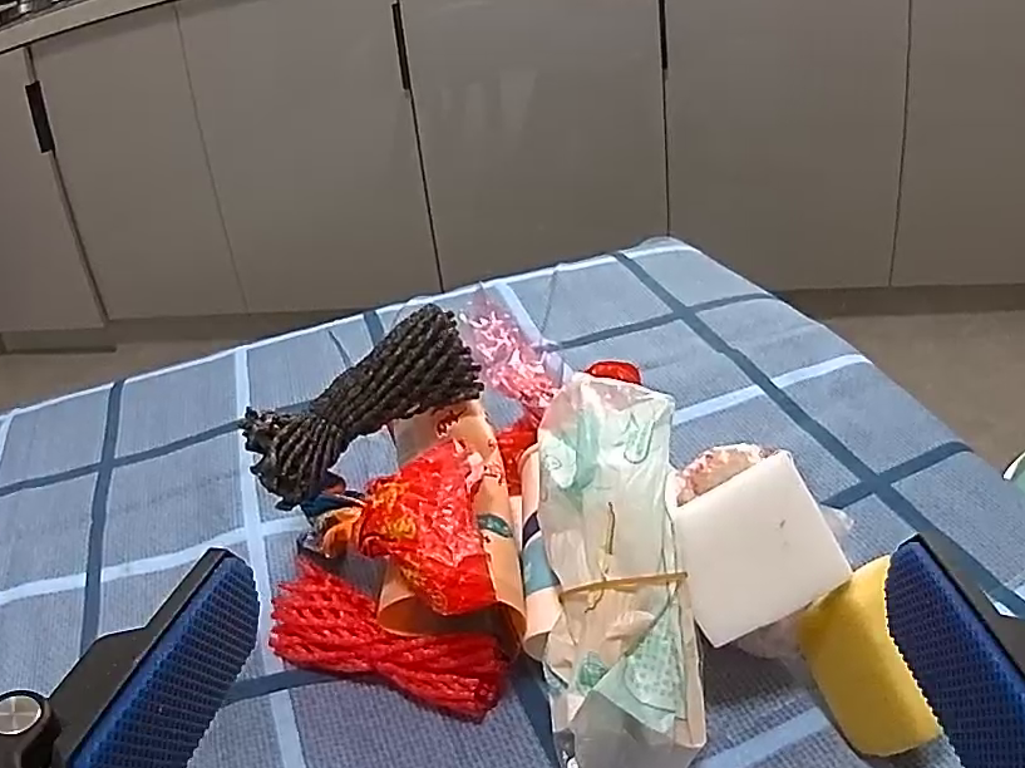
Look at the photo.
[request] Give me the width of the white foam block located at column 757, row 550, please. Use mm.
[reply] 55 mm
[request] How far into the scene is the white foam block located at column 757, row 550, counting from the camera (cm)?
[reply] 25.6 cm
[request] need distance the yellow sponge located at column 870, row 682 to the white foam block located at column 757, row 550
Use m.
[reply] 0.066 m
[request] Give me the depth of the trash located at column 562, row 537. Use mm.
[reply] 268 mm
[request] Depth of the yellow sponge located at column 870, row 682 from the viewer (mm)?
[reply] 241 mm
